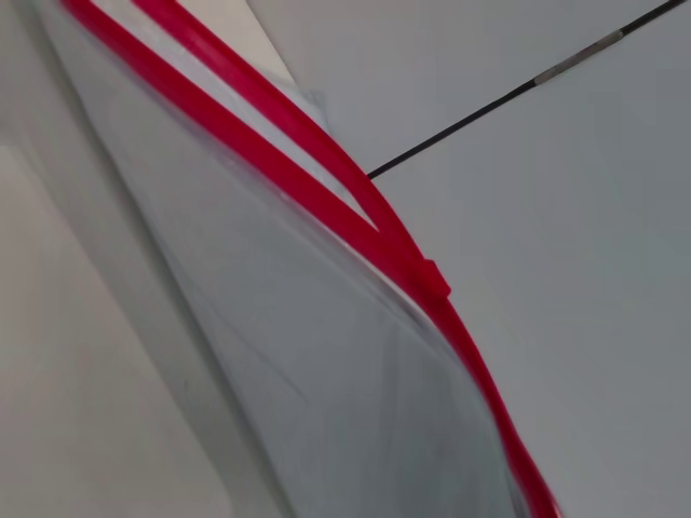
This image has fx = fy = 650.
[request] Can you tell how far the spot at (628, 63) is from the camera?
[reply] The photo places the spot at (628, 63) at a depth of 31.7 centimeters.
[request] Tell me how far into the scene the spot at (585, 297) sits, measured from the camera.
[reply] Along the camera's viewing axis, the spot at (585, 297) is 37.9 centimeters out.
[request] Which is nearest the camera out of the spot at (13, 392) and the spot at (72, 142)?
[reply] The spot at (13, 392) and the spot at (72, 142) differ in depth, and the closer of them is the spot at (13, 392).
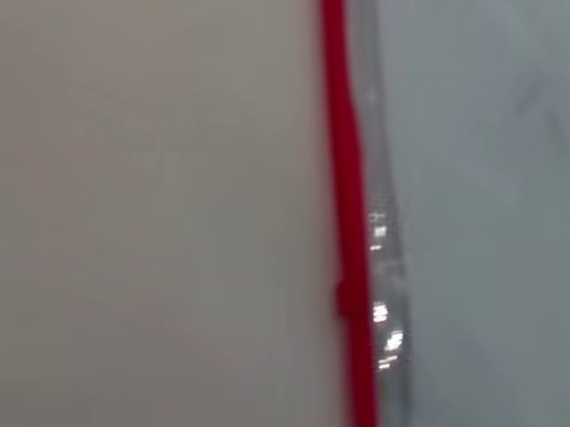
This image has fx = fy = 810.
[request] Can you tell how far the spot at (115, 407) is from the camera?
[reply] The photo places the spot at (115, 407) at a depth of 20.5 centimeters.
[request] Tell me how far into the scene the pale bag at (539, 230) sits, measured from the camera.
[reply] Along the camera's viewing axis, the pale bag at (539, 230) is 31.4 centimeters out.
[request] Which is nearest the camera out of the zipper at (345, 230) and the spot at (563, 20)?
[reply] The zipper at (345, 230) and the spot at (563, 20) differ in depth, and the closer of them is the zipper at (345, 230).
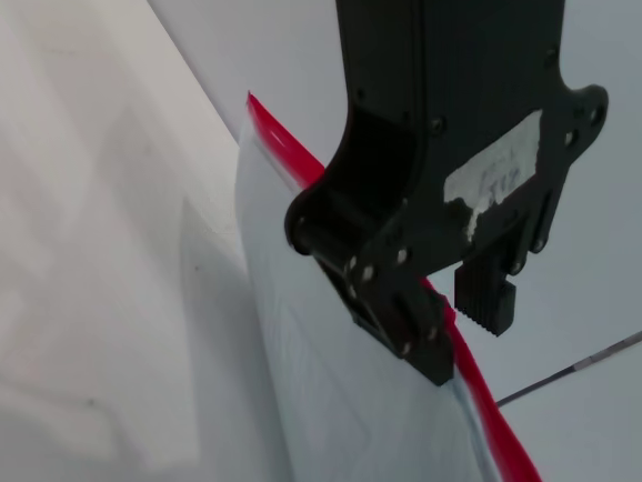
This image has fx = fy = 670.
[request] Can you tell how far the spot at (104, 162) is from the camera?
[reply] The photo places the spot at (104, 162) at a depth of 39.2 centimeters.
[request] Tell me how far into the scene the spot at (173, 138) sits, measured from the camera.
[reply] Along the camera's viewing axis, the spot at (173, 138) is 45.1 centimeters out.
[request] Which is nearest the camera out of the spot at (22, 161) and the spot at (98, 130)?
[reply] The spot at (22, 161) and the spot at (98, 130) differ in depth, and the closer of them is the spot at (22, 161).
